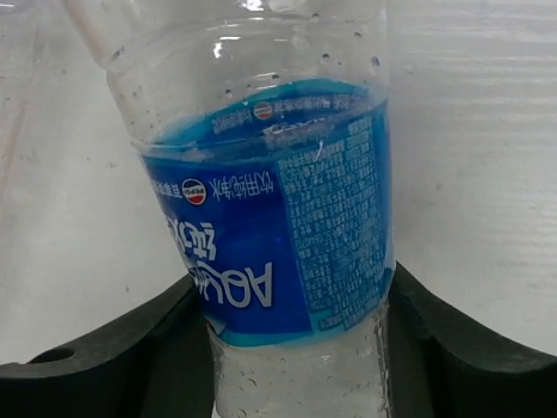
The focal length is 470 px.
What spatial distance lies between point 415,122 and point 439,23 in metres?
0.030

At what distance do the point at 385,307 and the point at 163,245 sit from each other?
0.365 feet

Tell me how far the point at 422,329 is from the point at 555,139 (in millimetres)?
90

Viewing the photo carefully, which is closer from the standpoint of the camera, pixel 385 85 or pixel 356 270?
pixel 356 270

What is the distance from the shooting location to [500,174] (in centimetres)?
14.6

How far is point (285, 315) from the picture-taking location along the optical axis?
10.0cm

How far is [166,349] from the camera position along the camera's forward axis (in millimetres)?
87

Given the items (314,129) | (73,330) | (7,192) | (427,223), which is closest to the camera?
(314,129)

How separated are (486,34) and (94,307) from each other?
0.632 ft

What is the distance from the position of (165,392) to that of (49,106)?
13.8 centimetres

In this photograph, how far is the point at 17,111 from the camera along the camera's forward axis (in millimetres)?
189

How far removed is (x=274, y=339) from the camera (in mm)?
104

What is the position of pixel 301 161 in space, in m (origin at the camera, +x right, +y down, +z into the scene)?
(0.004, -0.009, 0.088)

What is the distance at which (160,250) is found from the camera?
196mm

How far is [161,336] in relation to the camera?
0.087m

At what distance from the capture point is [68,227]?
0.205 meters

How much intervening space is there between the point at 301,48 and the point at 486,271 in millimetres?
99

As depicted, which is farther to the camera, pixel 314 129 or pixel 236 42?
pixel 236 42

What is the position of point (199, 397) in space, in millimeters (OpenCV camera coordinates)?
(-18, 43, 109)

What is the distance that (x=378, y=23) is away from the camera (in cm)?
13.9

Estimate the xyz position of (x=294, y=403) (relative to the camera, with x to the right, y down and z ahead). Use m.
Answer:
(0.004, 0.047, 0.115)

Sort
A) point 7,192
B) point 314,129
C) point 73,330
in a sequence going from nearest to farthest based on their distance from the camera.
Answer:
point 314,129, point 7,192, point 73,330
